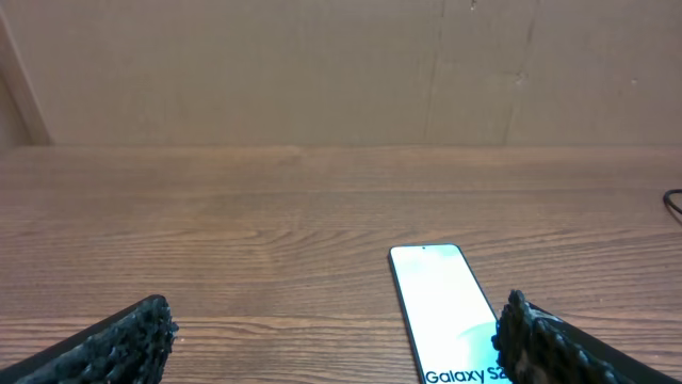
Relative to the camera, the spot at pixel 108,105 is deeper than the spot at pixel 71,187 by 3.5 inches.
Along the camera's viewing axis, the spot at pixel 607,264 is 13.9 inches out.
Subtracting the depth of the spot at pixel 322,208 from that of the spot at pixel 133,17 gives 2.7 inches.
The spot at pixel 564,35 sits 21.3 inches from the camera.
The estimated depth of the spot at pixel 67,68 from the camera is 21.5 inches.
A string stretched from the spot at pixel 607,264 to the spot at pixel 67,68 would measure 31.0 inches.
